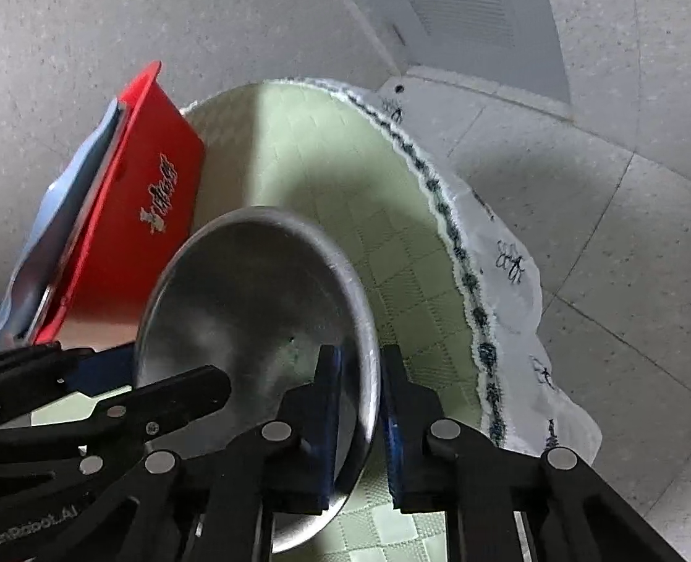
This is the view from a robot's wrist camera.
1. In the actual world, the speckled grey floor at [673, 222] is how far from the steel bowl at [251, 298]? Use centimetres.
They're about 111 cm apart.
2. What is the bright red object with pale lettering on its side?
It is a red, box-like container, apparently made of plastic.
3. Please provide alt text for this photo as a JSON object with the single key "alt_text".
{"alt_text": "Black robotic grippers hold a bowl above a round, green-topped surface with a lace-like edge, beside a red container."}
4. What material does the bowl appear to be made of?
Metal, probably stainless steel
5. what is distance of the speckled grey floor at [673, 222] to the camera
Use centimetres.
About 75 cm from the camera.
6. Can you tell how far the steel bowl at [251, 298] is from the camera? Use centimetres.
About 16 cm.
